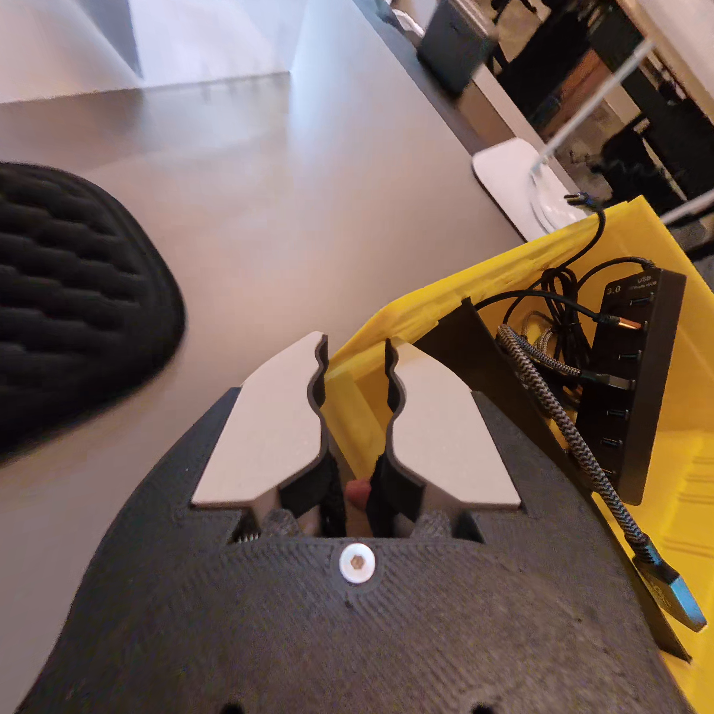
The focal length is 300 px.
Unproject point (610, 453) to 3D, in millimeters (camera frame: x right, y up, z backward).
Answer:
(167, -64, -197)

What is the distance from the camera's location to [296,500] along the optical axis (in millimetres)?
70

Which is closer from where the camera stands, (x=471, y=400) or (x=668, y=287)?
(x=471, y=400)

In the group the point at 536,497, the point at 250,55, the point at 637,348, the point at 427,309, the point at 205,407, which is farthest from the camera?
the point at 250,55

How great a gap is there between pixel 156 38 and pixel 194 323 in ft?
0.591

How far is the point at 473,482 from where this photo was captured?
0.221 ft

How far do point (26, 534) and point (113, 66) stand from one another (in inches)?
10.66

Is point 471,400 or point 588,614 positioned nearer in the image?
point 588,614

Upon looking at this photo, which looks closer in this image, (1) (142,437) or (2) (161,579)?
(2) (161,579)

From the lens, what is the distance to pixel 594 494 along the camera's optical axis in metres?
0.197

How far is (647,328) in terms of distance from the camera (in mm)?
209

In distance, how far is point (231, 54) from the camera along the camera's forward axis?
22.3 cm

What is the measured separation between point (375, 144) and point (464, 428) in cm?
30.4

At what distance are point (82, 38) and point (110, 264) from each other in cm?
17.5

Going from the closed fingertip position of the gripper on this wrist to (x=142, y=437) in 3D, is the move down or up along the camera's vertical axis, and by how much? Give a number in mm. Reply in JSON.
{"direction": "down", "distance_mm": 47}

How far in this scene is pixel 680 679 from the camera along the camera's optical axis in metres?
0.148

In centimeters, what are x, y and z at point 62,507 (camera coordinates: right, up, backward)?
(-12.5, -6.4, -12.7)

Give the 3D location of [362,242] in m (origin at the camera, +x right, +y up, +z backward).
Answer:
(0.005, 0.093, -0.242)

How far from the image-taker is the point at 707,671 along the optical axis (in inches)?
5.83

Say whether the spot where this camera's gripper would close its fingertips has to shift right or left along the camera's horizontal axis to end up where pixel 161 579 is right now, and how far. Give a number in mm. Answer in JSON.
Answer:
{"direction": "left", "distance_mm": 33}

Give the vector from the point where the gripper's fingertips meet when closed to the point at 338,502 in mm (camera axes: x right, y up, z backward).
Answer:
(-10, -92, -27)

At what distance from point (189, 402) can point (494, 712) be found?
16.2 cm

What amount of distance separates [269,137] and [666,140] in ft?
5.476

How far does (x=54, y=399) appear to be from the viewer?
123 millimetres

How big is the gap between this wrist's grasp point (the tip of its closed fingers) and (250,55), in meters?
0.258

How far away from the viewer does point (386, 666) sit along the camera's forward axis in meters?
0.040

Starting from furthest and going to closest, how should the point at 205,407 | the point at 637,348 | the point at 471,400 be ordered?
the point at 637,348, the point at 205,407, the point at 471,400
